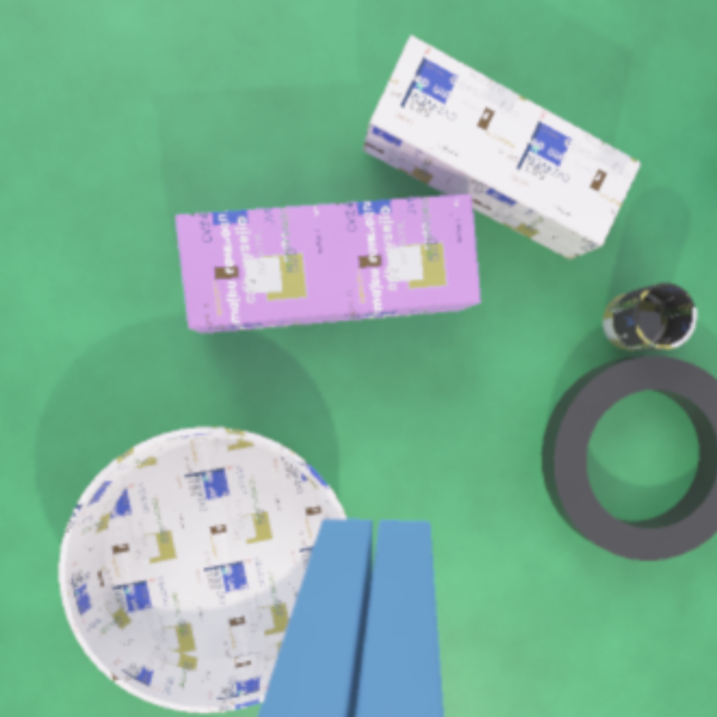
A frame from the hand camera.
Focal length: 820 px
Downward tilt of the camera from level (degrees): 86°
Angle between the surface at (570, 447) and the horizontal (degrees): 0°
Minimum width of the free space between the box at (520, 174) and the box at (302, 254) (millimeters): 8 mm
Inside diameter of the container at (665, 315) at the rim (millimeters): 30 mm
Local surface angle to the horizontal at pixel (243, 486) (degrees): 0°
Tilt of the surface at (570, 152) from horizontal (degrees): 0°
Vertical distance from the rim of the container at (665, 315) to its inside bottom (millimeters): 37 mm
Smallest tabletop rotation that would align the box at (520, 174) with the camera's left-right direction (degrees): 25°
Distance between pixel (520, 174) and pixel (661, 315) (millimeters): 118 mm
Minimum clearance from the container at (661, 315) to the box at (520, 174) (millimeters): 32 mm
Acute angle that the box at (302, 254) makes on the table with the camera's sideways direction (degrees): 6°
